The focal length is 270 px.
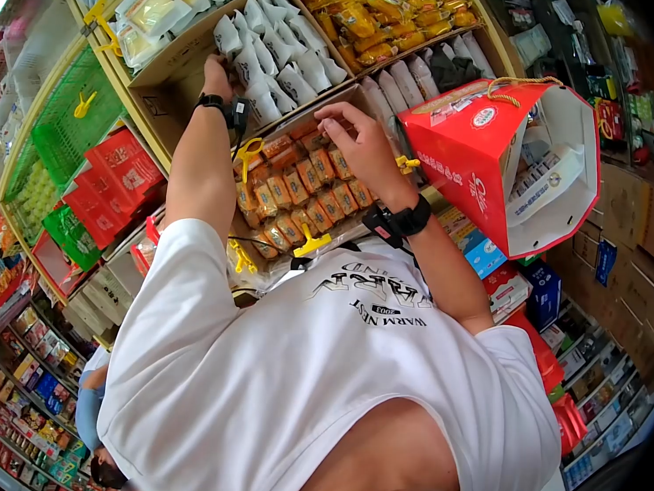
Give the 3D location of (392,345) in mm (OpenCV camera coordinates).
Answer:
(65, 95, 243)

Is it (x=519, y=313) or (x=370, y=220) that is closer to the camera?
(x=370, y=220)

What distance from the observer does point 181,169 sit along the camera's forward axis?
0.28m

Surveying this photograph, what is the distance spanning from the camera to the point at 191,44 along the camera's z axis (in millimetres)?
404

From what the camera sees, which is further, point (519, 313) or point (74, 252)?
point (519, 313)

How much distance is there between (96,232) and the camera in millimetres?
494

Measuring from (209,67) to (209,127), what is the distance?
0.19 meters

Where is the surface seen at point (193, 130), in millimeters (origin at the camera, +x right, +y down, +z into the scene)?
(-181, -159, 315)

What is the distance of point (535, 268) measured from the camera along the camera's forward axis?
1198mm

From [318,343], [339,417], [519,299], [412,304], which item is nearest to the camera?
[339,417]

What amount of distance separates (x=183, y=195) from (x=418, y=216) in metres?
0.28

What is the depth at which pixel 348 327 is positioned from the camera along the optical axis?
0.25 m

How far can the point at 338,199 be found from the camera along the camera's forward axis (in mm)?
618

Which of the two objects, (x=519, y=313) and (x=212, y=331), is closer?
(x=212, y=331)

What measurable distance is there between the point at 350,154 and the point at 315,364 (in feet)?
0.82

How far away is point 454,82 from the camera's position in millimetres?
499

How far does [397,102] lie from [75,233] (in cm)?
91.6

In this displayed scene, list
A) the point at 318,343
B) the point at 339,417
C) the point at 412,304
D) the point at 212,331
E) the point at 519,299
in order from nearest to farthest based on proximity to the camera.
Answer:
the point at 339,417
the point at 212,331
the point at 318,343
the point at 412,304
the point at 519,299

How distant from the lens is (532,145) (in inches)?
12.56

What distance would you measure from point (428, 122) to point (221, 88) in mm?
382

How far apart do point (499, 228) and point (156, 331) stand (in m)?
0.40

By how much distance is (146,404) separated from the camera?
0.13 m

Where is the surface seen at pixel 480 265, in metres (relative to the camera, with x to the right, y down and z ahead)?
(0.774, 0.110, 1.199)
